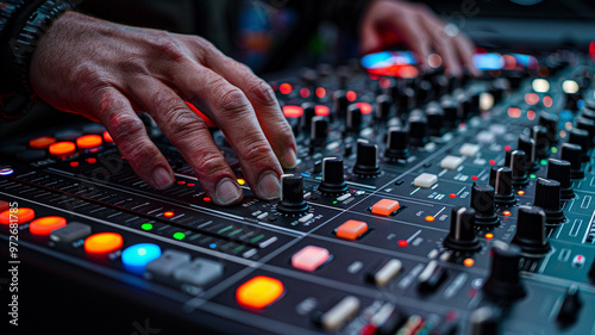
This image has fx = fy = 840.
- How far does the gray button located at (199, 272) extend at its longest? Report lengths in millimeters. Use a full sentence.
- Tip to tip, the gray button located at (199, 272) measures about 15 millimeters.
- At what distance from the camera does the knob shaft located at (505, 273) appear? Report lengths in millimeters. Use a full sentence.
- The camera sees the knob shaft located at (505, 273) at a depth of 254 millimeters.
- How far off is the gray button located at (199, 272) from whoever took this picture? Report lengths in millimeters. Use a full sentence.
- The depth of the gray button located at (199, 272) is 256 millimeters.
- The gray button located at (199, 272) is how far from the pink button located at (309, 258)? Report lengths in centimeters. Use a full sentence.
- The direct distance between the pink button located at (309, 258) and the gray button located at (199, 272) works out to 3.7 centimeters.
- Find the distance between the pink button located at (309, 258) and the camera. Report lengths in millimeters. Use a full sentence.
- Seen from the camera, the pink button located at (309, 258) lies at a depth of 271 millimeters.
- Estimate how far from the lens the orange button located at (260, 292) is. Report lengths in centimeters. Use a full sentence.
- In this image, the depth of the orange button located at (260, 292) is roughly 24.9 centimeters.
